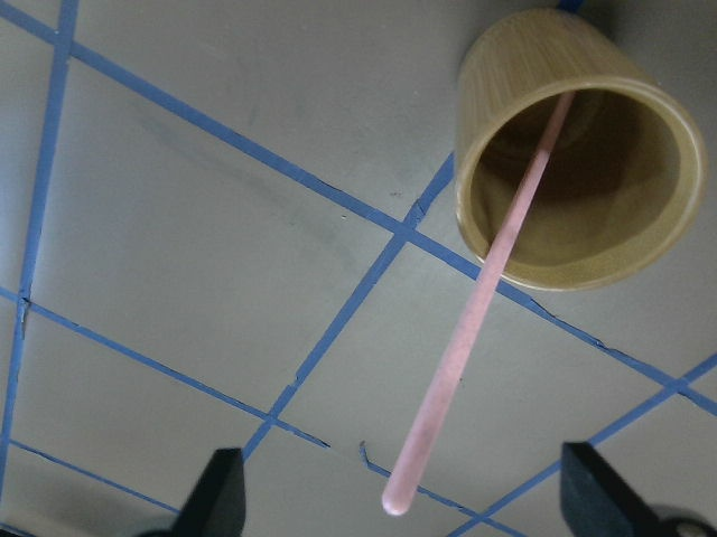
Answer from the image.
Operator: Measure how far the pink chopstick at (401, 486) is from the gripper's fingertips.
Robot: around 0.9 centimeters
